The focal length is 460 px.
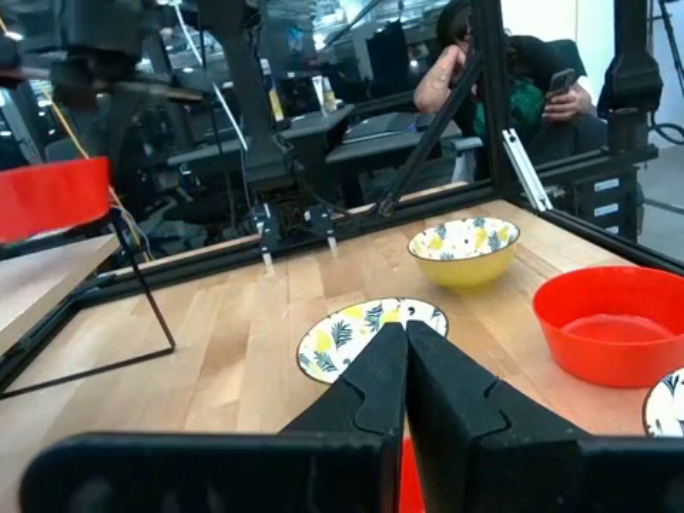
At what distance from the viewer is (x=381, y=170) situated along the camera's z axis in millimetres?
1227

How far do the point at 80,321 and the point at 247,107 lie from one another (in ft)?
1.320

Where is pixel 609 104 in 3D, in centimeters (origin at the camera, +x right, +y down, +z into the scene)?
(46.2, -26.3, 77.4)

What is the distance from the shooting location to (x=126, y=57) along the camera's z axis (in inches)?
15.34

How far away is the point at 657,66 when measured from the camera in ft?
2.357

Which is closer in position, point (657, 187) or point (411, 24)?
point (411, 24)

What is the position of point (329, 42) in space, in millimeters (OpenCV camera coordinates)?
(-64, -1192, 2575)

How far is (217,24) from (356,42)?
214.9 centimetres

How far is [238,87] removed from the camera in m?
0.667

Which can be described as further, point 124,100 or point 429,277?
point 429,277

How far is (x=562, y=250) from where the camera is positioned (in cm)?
54.9

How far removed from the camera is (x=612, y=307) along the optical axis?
0.387 meters

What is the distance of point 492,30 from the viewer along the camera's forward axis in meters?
0.693

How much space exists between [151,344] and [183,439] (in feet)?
1.931

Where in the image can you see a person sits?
[527, 109]

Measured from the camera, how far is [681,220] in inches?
97.16

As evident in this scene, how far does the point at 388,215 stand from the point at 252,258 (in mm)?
238

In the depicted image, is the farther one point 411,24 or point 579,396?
point 411,24
